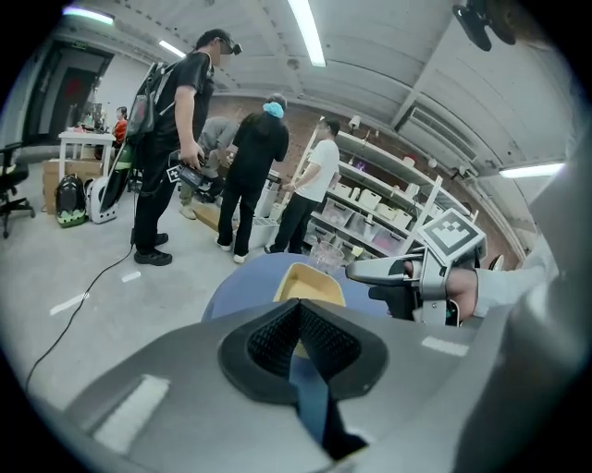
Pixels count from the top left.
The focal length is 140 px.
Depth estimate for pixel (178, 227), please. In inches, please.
49.5 in.
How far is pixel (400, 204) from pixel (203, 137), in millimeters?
3124 mm.
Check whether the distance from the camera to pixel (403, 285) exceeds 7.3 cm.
Yes.
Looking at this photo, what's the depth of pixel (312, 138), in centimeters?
182.8 cm.
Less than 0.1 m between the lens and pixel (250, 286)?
No.
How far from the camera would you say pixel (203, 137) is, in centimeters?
128.6 cm.
